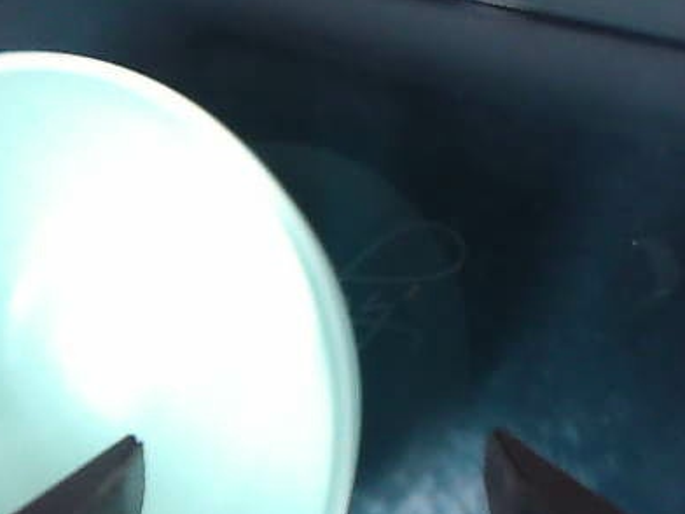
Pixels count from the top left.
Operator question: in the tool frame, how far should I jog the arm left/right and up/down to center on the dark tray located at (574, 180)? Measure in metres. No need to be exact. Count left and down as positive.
-0.05, -0.03

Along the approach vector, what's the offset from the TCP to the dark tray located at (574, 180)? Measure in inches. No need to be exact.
2

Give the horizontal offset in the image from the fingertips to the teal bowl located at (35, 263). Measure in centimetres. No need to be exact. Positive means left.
6

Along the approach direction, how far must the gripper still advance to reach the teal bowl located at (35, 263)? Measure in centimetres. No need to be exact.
7

